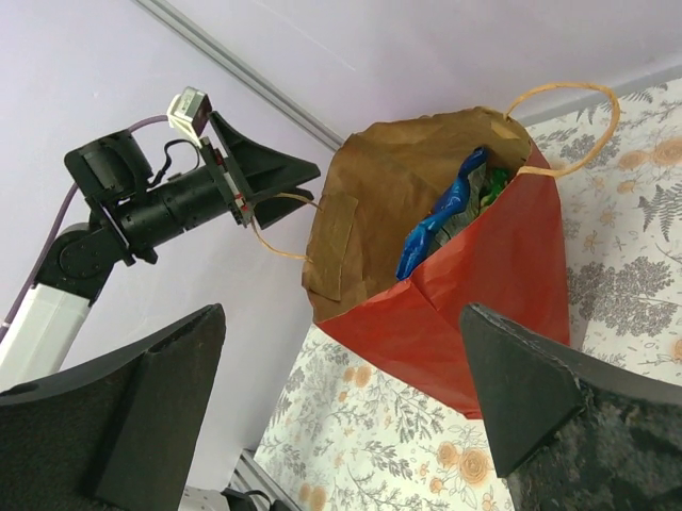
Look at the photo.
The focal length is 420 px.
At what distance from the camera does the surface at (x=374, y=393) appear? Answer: 0.667 metres
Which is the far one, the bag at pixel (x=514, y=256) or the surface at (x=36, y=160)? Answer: the surface at (x=36, y=160)
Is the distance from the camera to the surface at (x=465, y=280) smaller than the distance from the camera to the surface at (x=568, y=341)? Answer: yep
